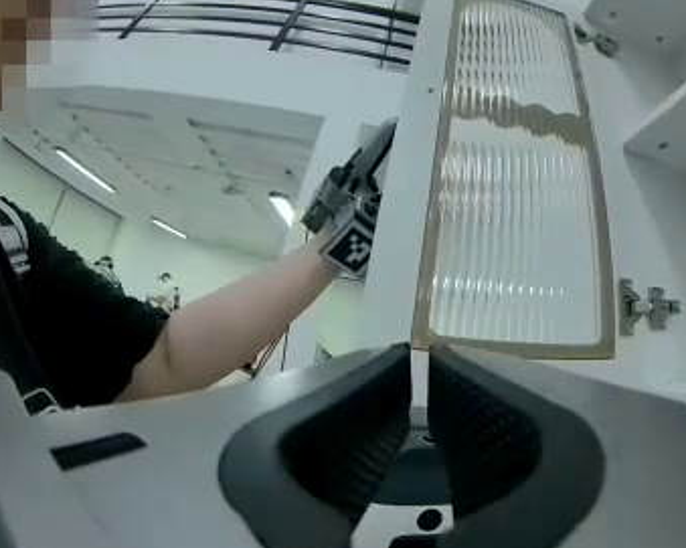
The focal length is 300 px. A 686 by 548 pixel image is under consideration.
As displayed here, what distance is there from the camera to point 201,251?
573.3 centimetres

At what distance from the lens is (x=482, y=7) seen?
1.082 feet

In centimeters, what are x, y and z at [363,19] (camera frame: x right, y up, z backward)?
(6.9, 215.5, -204.2)

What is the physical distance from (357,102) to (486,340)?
175.1 centimetres

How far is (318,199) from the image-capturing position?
0.36 meters

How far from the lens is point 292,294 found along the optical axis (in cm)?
38.8

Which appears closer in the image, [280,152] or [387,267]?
[387,267]

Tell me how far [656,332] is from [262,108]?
2088 millimetres

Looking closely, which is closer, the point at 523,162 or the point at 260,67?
the point at 523,162

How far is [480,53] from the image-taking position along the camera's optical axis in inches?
12.36

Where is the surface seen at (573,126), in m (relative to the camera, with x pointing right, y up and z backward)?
(0.295, 0.180, -0.287)

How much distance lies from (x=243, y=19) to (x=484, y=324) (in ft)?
9.72

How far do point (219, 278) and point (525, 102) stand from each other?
5946 mm

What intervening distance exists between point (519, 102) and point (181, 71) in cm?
243.0

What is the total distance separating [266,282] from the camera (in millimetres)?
394

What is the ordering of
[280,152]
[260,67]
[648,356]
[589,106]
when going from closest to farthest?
[648,356] < [589,106] < [260,67] < [280,152]

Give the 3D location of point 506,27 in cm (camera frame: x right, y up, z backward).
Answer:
(24.1, 37.4, -32.0)

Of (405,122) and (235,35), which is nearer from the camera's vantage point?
(405,122)

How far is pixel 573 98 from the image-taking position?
293mm

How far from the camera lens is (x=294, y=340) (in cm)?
154.0

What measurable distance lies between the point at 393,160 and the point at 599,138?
28.9 centimetres

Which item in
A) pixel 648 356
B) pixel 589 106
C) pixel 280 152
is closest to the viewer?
pixel 648 356

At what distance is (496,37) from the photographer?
31.7 cm
